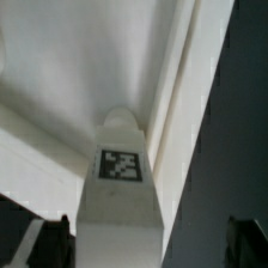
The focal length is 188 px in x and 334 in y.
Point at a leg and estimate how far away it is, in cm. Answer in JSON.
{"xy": [119, 191], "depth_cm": 7.5}
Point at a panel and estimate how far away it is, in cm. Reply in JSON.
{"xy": [72, 72], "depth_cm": 15.1}
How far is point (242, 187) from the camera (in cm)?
17.6
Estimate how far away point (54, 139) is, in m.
0.154
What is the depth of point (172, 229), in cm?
17.7
